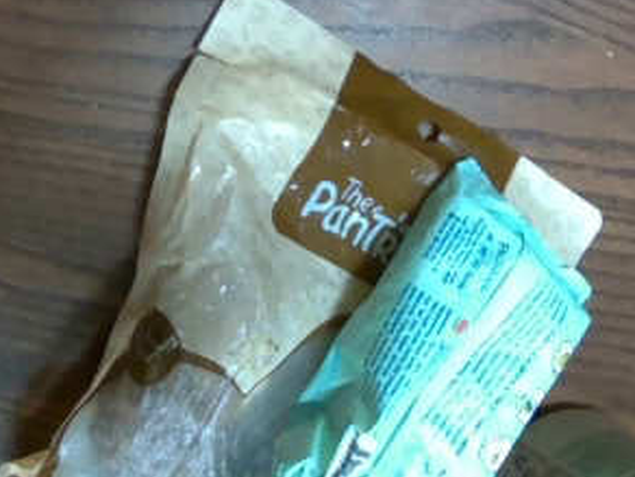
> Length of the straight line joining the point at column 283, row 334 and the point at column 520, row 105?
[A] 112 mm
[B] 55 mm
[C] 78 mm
[A]
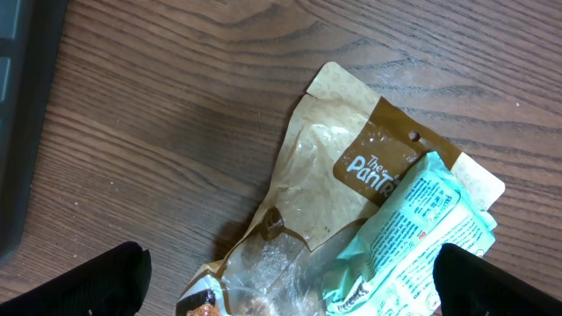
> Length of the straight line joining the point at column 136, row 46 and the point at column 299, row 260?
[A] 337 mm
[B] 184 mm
[B]
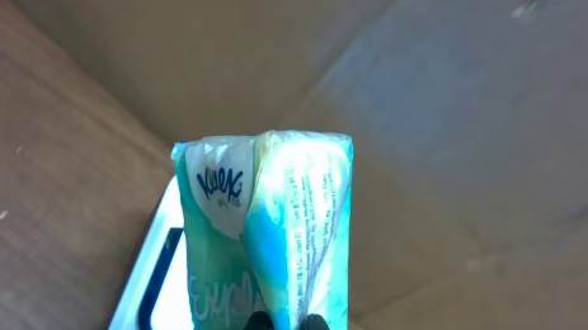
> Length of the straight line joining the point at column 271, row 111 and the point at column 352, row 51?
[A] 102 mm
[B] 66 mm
[B]
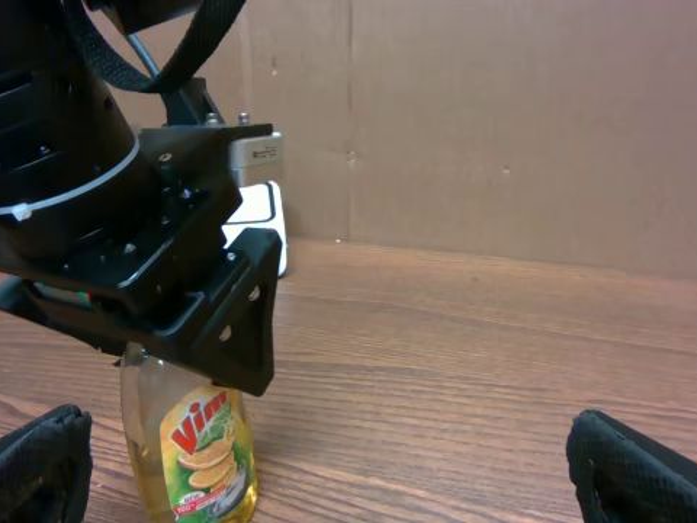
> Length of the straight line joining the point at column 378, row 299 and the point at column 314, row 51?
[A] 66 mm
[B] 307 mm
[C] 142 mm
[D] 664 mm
[B]
